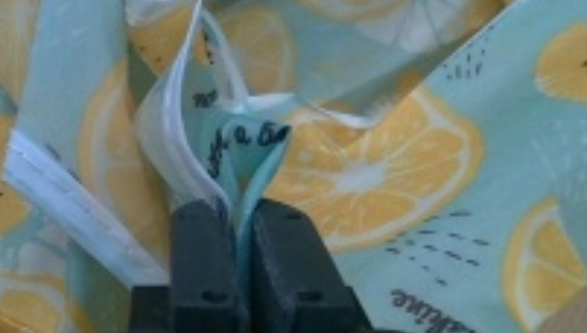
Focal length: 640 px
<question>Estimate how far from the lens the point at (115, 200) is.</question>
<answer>about 0.115 m</answer>
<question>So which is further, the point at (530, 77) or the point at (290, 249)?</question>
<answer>the point at (530, 77)</answer>
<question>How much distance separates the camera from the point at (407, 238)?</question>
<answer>about 0.135 m</answer>
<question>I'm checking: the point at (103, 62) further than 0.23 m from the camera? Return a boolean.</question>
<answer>false</answer>
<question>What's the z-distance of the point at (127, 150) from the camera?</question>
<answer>about 0.119 m</answer>
